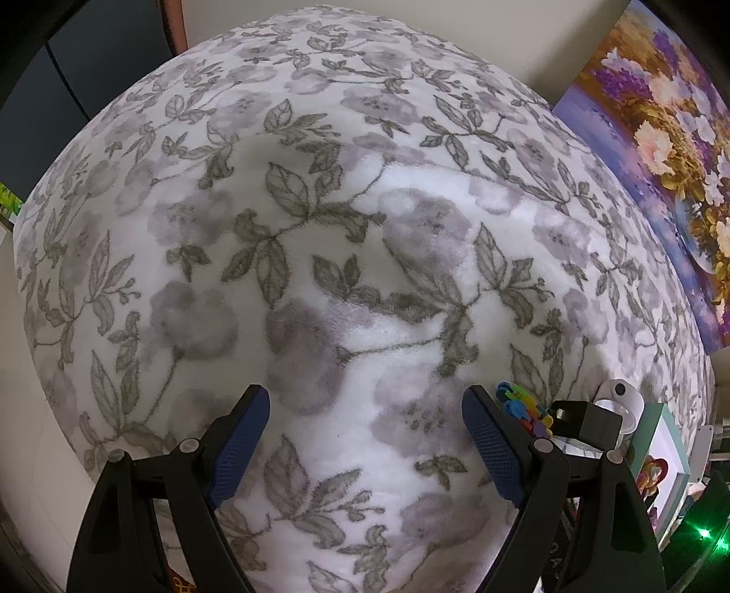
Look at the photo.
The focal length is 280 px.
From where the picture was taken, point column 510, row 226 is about 192 mm away.
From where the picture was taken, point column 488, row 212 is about 191 mm away.
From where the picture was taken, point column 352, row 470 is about 142 mm away.
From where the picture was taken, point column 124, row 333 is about 139 mm away.
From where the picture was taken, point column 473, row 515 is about 142 mm away.
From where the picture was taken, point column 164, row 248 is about 155 mm away.
